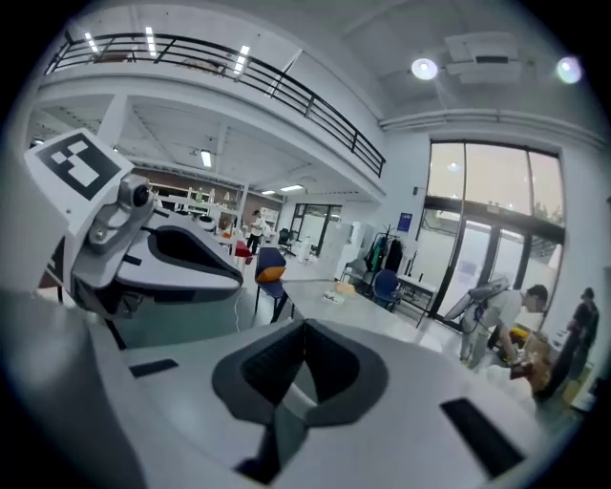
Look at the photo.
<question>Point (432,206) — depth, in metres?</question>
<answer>2.682 m from the camera.</answer>
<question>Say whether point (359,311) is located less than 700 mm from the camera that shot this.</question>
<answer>No</answer>
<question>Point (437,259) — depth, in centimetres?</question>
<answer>259.1 cm from the camera.</answer>
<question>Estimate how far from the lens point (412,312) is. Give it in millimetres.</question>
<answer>Close to 2695 mm.</answer>
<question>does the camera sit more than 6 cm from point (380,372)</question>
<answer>Yes</answer>
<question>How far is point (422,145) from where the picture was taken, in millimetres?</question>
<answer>Looks like 2662 mm.</answer>
